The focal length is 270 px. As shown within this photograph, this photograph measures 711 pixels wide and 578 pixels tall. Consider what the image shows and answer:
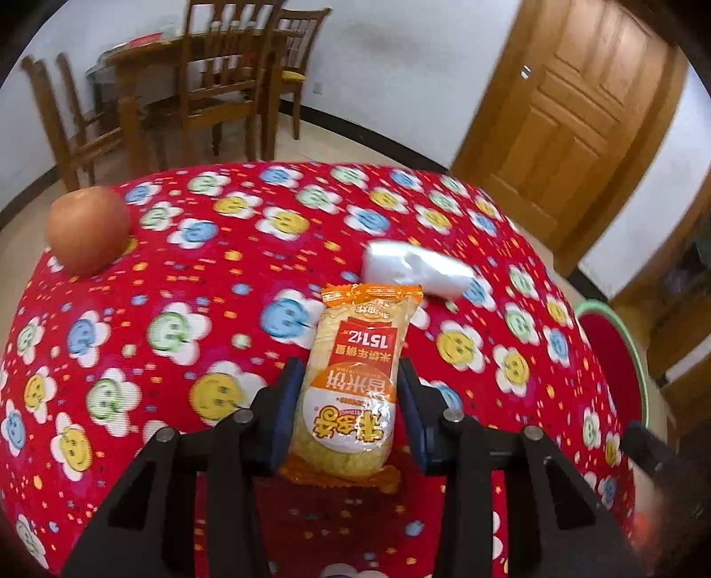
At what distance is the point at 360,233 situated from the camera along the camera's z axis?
8.55 inches

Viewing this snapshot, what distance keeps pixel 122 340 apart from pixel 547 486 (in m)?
0.204

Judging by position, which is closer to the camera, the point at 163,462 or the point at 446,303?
the point at 163,462

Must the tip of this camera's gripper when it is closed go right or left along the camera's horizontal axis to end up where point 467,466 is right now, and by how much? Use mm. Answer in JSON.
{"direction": "right", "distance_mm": 29}

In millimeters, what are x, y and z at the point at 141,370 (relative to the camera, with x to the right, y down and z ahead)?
(-117, 42, 114)

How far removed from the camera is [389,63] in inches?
47.50

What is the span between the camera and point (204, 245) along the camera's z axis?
17.6 cm

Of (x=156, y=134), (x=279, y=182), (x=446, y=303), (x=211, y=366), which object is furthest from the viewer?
(x=156, y=134)

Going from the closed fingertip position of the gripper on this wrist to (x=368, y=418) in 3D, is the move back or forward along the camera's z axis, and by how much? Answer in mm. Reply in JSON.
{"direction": "back", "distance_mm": 40}

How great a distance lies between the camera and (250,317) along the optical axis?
15.1 centimetres

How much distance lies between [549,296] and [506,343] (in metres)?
0.108

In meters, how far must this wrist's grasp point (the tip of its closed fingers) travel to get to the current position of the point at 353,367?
0.027

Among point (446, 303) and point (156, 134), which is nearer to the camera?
point (446, 303)

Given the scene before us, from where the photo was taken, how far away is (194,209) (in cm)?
19.8

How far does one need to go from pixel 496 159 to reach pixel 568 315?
5.241 feet

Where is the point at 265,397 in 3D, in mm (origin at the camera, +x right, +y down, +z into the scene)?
(-30, 36, 86)

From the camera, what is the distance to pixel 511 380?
0.160m

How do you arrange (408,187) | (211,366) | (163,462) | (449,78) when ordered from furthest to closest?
(449,78) > (408,187) > (211,366) > (163,462)

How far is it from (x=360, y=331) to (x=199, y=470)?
0.274 feet

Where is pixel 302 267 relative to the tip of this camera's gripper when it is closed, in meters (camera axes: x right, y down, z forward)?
(-0.033, -0.052, 0.052)

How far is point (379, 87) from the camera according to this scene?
135.4cm

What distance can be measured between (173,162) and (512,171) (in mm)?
1996

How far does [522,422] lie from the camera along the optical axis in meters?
0.142

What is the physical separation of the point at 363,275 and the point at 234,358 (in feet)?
0.310

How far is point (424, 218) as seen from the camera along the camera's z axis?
0.254m

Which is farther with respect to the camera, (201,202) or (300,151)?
(300,151)

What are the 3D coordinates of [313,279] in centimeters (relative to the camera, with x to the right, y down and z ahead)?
(-2.6, -0.9, 17.8)
